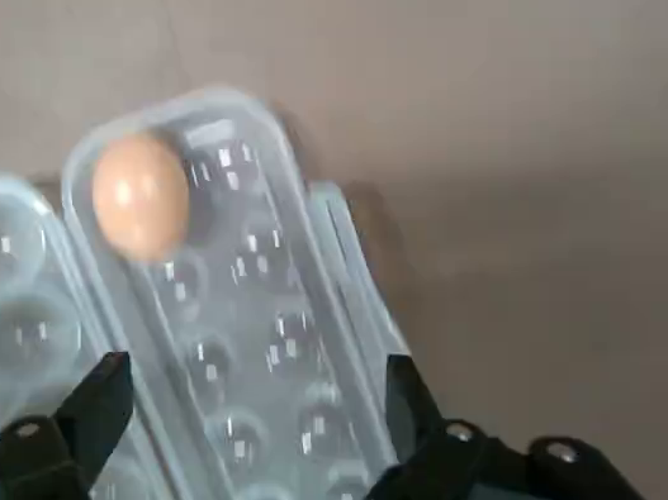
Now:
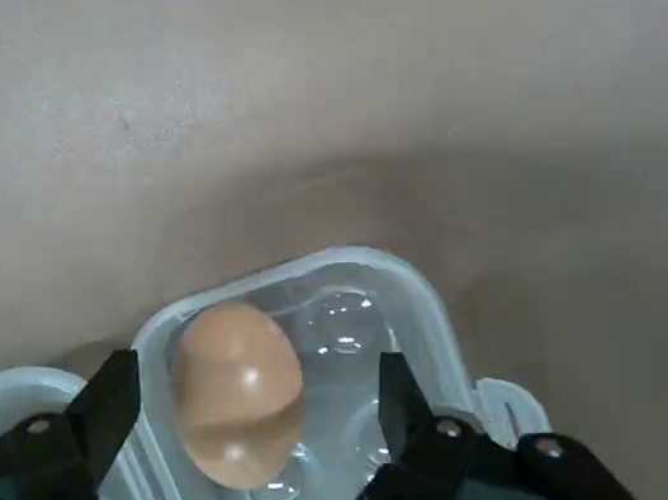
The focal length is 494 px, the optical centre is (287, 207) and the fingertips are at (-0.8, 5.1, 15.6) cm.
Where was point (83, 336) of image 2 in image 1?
[31, 166]
